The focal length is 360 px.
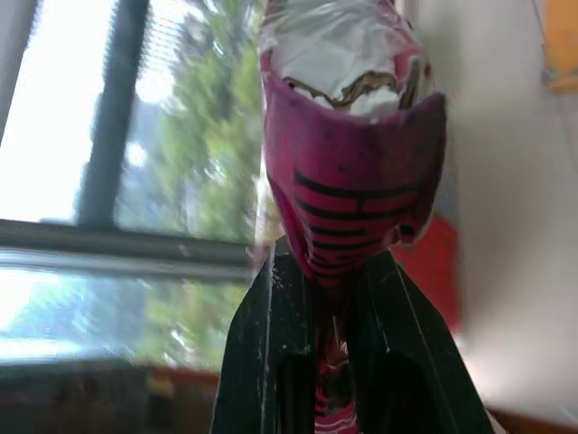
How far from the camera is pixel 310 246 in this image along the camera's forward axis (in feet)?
0.205

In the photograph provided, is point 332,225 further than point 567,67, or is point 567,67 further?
point 567,67

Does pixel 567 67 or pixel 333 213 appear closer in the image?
pixel 333 213

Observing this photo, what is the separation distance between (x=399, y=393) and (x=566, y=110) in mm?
359

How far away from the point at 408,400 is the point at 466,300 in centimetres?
35.9

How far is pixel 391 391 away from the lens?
62mm

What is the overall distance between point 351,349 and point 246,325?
0.023 meters

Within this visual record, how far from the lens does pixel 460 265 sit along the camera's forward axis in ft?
1.265

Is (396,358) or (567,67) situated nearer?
(396,358)

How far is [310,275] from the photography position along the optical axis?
6.8cm

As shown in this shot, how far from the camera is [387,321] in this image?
0.062 meters

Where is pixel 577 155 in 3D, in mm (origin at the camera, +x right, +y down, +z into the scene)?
(247, -54, 301)

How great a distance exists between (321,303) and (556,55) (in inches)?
14.20

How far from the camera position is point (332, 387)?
0.084 m

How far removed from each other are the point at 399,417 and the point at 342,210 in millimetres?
40

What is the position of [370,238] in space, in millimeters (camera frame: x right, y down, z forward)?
(14, 3, 60)

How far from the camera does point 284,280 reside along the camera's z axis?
66 mm

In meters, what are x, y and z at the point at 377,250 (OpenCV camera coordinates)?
(0.016, 0.006, 0.064)

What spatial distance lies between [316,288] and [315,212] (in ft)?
0.065

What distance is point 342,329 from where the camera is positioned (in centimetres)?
7.6

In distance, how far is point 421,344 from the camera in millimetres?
60
